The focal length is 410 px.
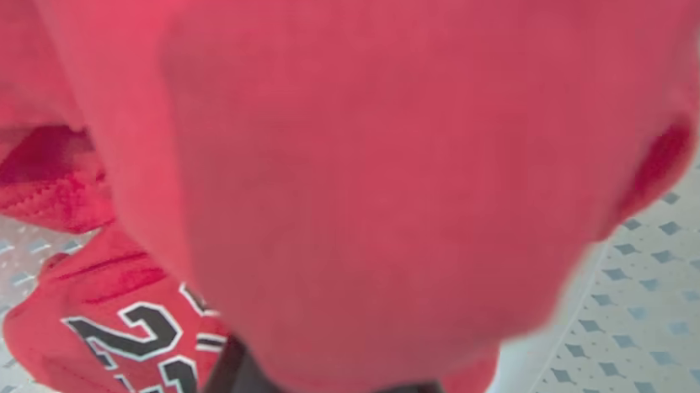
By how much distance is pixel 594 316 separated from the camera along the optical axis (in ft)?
0.644

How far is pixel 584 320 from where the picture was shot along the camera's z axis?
0.199 meters

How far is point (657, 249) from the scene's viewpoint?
182 millimetres

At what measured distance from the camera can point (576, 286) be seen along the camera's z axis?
0.205 metres

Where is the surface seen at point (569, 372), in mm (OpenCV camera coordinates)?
(100, 80, 192)

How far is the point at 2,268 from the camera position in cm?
10.1

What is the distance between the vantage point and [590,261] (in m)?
0.204

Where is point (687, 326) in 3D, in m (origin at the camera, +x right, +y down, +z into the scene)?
(0.128, 0.049, 0.161)

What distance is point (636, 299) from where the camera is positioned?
0.184 m

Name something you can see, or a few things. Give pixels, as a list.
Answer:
- clothing [363,174]

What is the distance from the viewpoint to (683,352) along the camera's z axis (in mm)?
158
